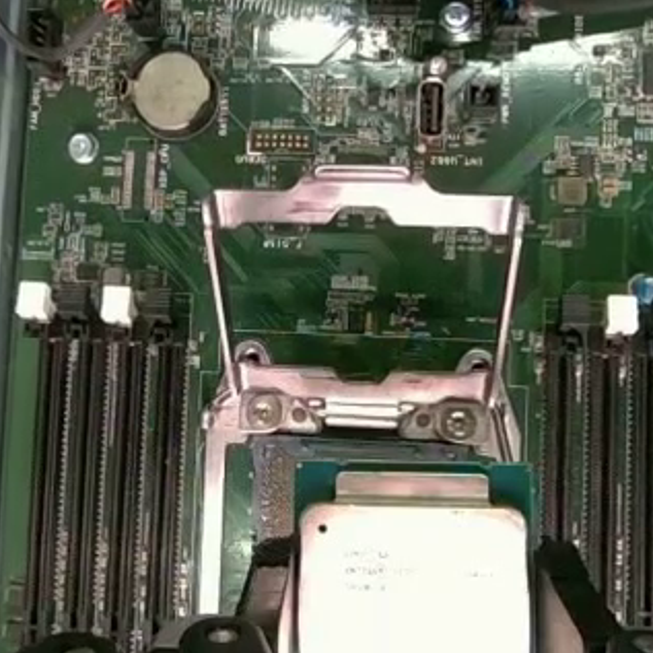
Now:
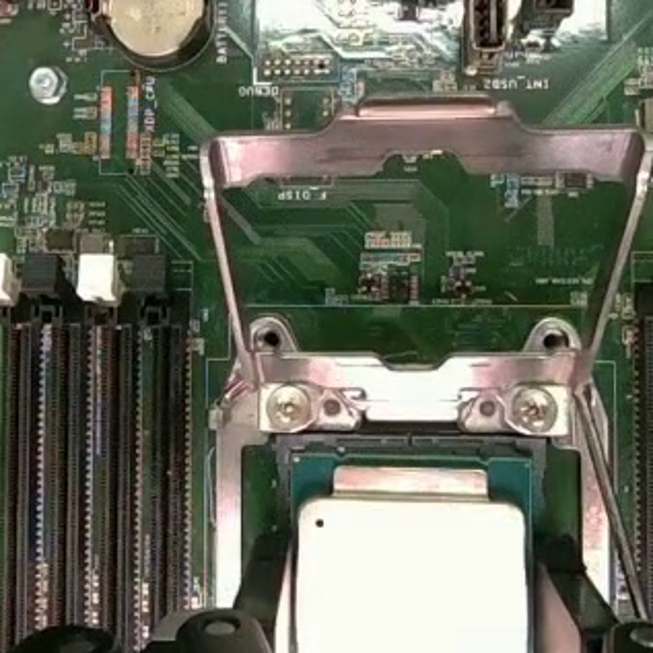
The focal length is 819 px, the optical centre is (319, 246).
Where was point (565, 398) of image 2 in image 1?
[483, 414]
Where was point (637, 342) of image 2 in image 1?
[545, 372]
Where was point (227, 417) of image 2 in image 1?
[215, 419]
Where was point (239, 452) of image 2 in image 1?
[224, 448]
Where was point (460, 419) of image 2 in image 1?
[400, 427]
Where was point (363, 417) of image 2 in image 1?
[323, 423]
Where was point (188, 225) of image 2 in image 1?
[190, 264]
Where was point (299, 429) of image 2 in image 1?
[271, 431]
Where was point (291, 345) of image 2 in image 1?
[268, 362]
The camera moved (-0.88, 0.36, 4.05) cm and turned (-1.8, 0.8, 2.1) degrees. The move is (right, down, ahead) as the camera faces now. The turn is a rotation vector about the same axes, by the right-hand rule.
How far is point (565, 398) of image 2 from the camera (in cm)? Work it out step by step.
Match in image 1: (483, 414)
Lens distortion: small
Corrected for the turn = (483, 414) rotated by (1.8, -0.8, -2.1) degrees = (476, 381)
Shift in x = 476 − 565 = -89 px
Pixels from centre = 476 − 319 = 157 px
Depth = (focal length × move right − pixels from centre × move ahead) ÷ shift = (819 × (-0.88) − 157 × 4.05) ÷ (-89) = (-720.72 − 635.85) ÷ (-89) = -1356.57 ÷ (-89) = 15.2 cm
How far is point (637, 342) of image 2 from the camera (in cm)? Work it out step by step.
Match in image 1: (545, 372)
Lens distortion: small
Corrected for the turn = (545, 372) rotated by (1.8, -0.8, -2.1) degrees = (536, 337)
Shift in x = 536 − 637 = -101 px
Pixels from centre = 536 − 319 = 217 px
Depth = (focal length × move right − pixels from centre × move ahead) ÷ shift = (819 × (-0.88) − 217 × 4.05) ÷ (-101) = (-720.72 − 878.85) ÷ (-101) = -1599.57 ÷ (-101) = 15.8 cm
